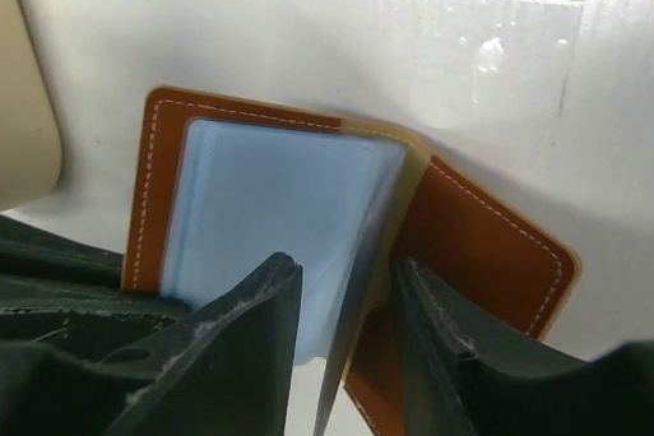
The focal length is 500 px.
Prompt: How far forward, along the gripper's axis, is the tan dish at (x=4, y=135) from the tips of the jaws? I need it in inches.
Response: About 3.8 in.

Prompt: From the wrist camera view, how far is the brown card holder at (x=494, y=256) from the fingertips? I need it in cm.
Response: Approximately 4.7 cm.

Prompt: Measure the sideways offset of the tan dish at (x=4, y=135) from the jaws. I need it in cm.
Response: 16.7 cm left.

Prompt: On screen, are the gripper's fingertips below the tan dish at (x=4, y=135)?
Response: Yes.

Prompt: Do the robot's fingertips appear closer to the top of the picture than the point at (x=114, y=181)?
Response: No.

